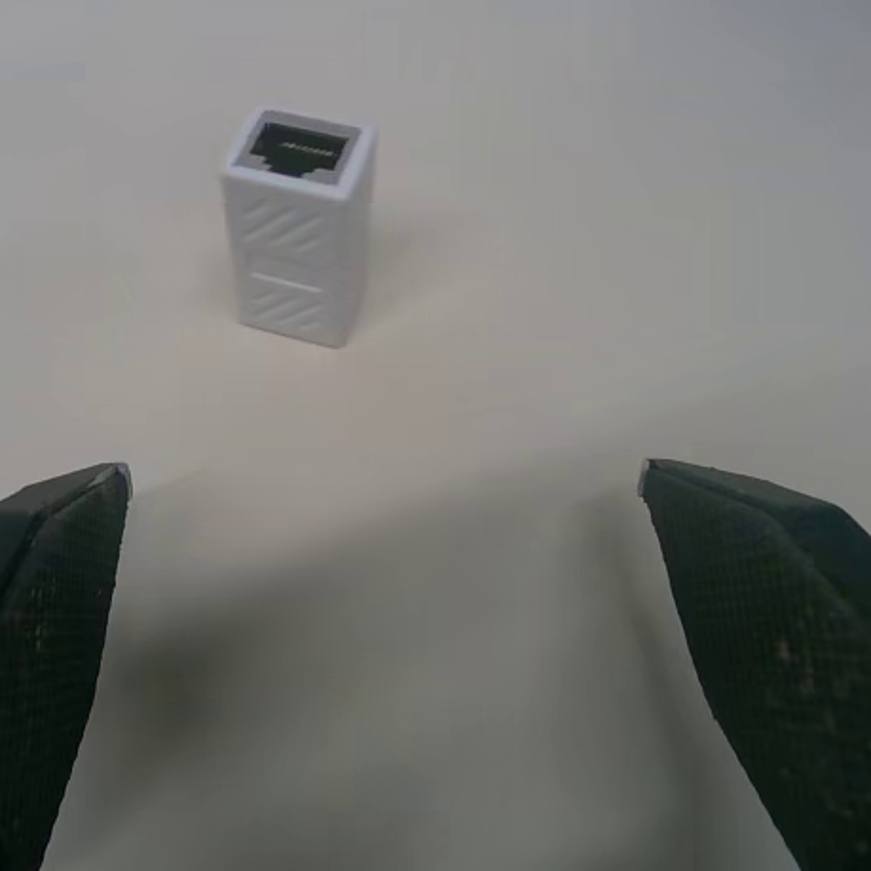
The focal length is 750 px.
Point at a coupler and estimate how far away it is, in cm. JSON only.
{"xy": [296, 224], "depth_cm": 10.9}
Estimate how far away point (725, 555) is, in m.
0.079
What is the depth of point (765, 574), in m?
0.072
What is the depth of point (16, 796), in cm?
6.5
